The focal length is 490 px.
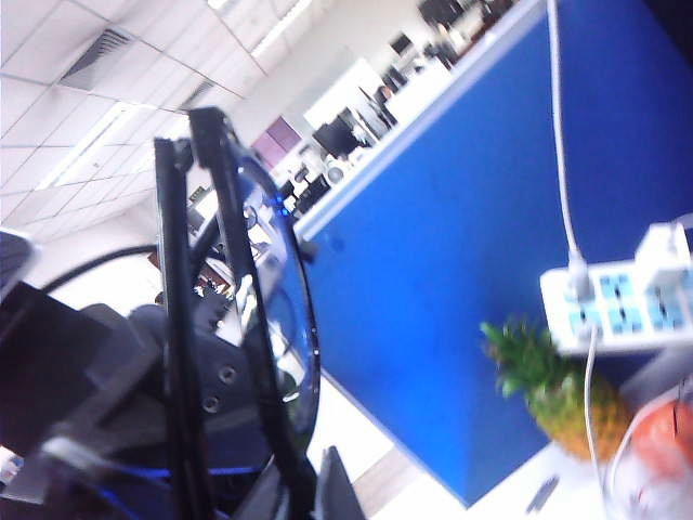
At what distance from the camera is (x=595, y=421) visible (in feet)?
1.85

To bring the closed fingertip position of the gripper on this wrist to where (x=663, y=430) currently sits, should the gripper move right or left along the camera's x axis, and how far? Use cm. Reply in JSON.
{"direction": "right", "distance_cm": 31.3}

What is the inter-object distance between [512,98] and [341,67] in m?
5.63

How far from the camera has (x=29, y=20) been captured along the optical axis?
2840 mm

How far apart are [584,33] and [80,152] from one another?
4890mm

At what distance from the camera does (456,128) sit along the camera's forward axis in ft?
1.86

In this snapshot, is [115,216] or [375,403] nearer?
[375,403]

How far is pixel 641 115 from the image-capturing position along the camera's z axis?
0.57 meters

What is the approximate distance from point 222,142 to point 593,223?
0.61 m

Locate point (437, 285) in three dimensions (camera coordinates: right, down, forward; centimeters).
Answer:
(10.7, 3.4, 61.5)

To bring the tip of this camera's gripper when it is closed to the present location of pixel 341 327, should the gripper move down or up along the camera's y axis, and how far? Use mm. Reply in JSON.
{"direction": "down", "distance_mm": 50}

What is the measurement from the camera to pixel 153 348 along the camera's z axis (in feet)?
0.50

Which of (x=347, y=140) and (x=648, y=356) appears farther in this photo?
(x=347, y=140)

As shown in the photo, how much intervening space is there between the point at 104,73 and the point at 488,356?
412.1 centimetres

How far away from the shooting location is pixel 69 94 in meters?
3.74

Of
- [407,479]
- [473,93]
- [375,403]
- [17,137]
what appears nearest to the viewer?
[473,93]

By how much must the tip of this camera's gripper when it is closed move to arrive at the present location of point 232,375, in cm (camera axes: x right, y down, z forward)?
(-3.2, 0.2, 7.1)

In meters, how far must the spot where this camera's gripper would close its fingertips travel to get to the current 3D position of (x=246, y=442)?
0.07

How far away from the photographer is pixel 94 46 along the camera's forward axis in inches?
136.23

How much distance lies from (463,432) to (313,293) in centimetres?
28.6

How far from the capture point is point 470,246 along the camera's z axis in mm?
605

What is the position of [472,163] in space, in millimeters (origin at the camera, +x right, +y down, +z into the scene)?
(141, -112, 579)

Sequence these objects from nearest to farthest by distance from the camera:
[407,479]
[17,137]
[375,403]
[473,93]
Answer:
[473,93]
[375,403]
[407,479]
[17,137]

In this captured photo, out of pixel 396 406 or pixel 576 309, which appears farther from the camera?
pixel 396 406

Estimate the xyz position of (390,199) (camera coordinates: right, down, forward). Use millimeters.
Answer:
(45, -70, 584)

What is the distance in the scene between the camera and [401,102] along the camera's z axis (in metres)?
3.86

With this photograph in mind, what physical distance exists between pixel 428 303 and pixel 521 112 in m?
0.25
